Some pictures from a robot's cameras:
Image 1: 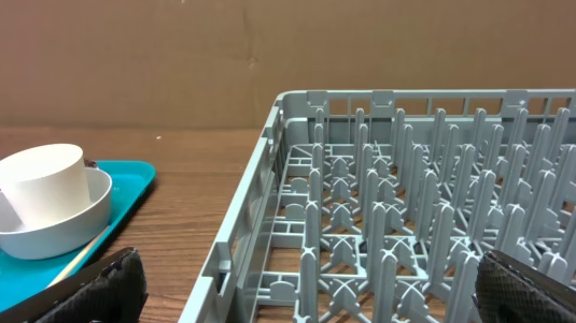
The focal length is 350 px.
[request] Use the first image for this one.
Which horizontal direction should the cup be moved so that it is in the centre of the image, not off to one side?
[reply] right
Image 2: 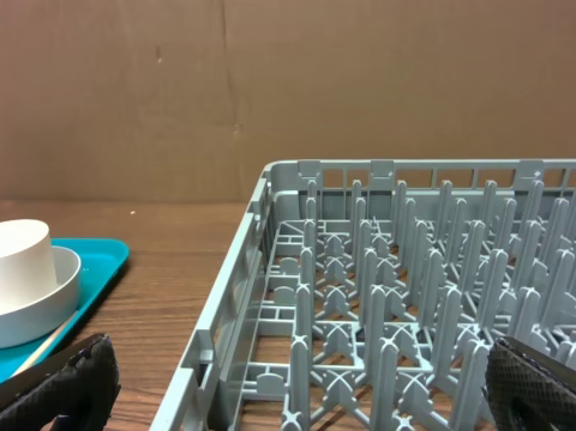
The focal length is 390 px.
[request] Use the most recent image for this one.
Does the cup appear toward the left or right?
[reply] left
